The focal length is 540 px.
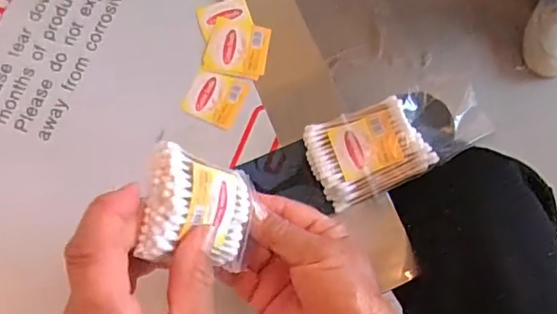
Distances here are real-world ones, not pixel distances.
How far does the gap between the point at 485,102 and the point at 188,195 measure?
78.8cm

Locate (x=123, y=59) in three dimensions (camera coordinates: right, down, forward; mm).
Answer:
(-122, -78, 431)

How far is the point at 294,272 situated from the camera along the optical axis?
318mm

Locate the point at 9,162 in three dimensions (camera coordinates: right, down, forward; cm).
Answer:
(-20.3, 0.4, 41.2)

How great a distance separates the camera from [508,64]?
2.968 feet

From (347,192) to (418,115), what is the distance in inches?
2.96

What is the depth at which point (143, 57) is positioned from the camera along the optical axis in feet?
1.410

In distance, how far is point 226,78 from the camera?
42.1cm

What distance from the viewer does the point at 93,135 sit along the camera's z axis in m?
0.415

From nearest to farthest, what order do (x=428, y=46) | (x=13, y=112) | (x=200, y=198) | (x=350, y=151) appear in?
(x=200, y=198)
(x=350, y=151)
(x=13, y=112)
(x=428, y=46)

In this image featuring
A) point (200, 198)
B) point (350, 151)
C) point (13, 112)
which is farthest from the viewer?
point (13, 112)

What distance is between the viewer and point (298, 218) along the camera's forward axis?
340 mm

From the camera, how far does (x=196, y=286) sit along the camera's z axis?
255mm

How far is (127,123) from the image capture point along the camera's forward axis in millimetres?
416

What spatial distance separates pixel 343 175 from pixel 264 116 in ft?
0.252

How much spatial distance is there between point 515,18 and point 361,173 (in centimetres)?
63.6

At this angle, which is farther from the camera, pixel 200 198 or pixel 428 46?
pixel 428 46

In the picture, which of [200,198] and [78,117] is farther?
[78,117]

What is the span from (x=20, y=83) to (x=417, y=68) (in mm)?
671

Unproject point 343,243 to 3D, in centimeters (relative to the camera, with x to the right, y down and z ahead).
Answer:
(3.9, 5.2, 32.8)

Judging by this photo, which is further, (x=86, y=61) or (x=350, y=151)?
(x=86, y=61)

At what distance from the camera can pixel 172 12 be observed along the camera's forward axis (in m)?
0.437

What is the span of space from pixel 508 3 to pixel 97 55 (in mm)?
692
